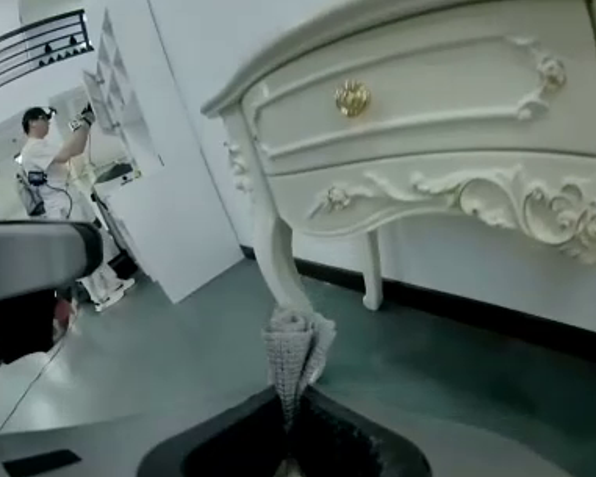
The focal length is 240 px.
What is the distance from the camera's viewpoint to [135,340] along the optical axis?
115.7cm

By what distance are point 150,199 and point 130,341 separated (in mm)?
863

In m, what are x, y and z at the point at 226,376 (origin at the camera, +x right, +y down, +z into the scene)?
(-0.279, 0.524, 0.793)

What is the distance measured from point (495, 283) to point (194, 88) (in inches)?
62.92

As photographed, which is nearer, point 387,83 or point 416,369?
point 387,83

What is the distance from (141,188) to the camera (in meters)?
1.22

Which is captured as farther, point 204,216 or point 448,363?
point 204,216

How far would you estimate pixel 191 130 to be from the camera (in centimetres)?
136.9

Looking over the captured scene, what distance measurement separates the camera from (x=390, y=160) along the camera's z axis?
226mm

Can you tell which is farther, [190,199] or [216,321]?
[190,199]

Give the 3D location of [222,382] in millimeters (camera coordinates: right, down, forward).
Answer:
(-287, 539, 771)

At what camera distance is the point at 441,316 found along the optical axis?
73.7 cm

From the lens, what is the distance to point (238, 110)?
35.5 centimetres

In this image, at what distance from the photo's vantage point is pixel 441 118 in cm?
17.9

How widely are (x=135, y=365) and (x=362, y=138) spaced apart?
137.9 cm

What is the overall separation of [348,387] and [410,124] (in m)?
0.71

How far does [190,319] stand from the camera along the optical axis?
118.9cm
